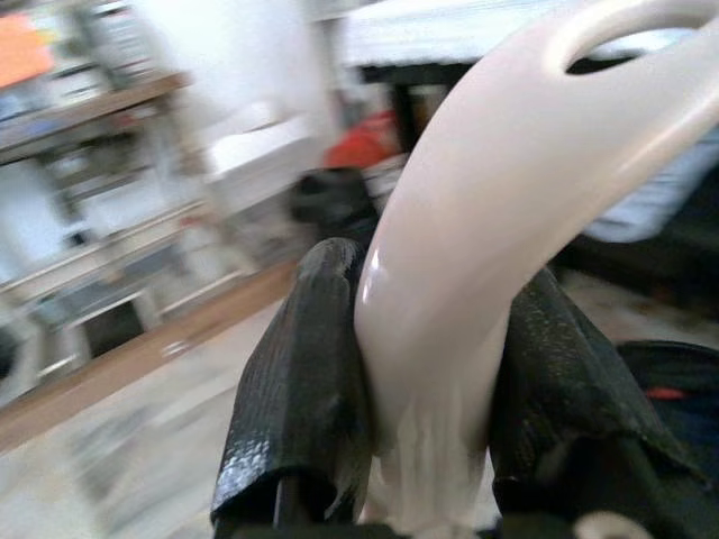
The depth at the spot at pixel (628,109) is 6.8 cm.
distance from the spot at pixel (628,109) to the spot at pixel (437,478) is roughly 6.4 cm
The spot at pixel (693,101) lies at a distance from the spot at pixel (421,474) of about 6.8 cm.
Seen from the camera, the spot at pixel (656,128) lies at a depth of 6.8 cm.
Looking through the camera, the spot at pixel (693,101) is about 6.5 cm away.
In this image, the depth of the spot at pixel (430,514) is roughly 7.6 cm.
From the viewpoint of this photo, the spot at pixel (421,474) is 7.1 cm away.
